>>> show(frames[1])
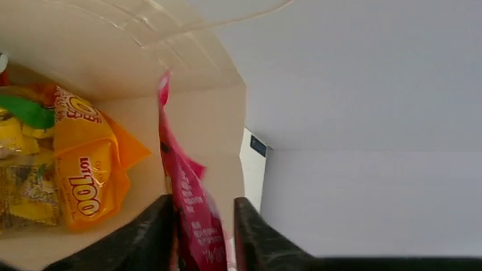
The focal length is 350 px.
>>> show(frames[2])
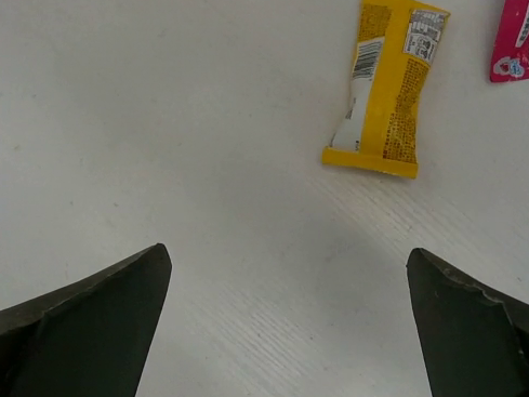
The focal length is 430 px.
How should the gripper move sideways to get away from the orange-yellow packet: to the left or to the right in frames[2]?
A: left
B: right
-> A: left
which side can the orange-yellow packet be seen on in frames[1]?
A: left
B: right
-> A: left
